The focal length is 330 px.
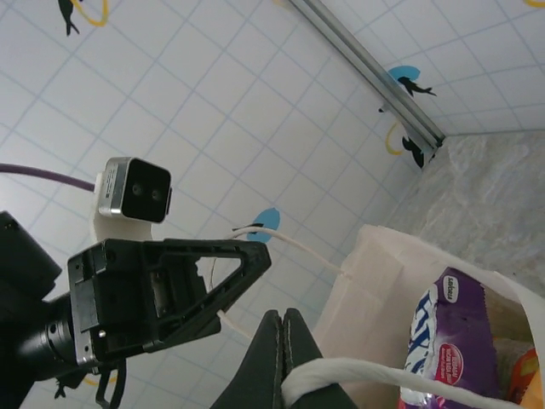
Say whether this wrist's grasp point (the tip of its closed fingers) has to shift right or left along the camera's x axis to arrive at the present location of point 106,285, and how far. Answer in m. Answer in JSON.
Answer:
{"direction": "left", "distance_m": 0.098}

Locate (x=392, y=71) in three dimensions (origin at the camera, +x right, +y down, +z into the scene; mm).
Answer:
(225, -259, 642)

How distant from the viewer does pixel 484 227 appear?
49.0 centimetres

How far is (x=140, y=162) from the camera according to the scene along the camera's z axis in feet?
0.75

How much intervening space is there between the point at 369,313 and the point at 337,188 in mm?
445

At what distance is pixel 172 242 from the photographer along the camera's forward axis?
0.21m

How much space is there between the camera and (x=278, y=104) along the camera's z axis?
2.062ft

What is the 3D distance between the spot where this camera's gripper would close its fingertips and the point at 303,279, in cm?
62.2

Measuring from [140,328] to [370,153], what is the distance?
611 mm

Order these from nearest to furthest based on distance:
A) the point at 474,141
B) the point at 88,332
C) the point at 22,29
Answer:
the point at 88,332 < the point at 22,29 < the point at 474,141

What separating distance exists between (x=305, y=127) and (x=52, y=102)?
0.43 metres

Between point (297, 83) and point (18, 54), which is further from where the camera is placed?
point (297, 83)

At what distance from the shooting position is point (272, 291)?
2.245ft

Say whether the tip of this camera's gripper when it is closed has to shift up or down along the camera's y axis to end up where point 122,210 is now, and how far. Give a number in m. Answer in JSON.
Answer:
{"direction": "up", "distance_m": 0.031}

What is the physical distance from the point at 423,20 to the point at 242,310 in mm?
595

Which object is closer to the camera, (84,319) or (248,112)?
(84,319)

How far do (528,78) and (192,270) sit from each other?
1.754ft

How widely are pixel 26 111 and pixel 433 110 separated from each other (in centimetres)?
72.1

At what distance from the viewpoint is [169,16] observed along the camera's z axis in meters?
0.55

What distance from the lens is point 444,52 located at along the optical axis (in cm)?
52.3

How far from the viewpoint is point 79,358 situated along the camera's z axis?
176mm

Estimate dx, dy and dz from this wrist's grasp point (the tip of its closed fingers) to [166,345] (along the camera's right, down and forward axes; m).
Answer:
(-0.066, 0.047, 0.098)

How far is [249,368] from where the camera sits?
62 millimetres

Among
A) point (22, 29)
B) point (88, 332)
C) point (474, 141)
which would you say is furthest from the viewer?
point (474, 141)

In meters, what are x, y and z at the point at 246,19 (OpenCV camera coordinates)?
(-0.052, -0.328, 0.585)

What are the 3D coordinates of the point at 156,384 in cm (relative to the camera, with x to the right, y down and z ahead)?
(-23.0, 34.5, 63.5)

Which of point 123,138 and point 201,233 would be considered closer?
point 123,138
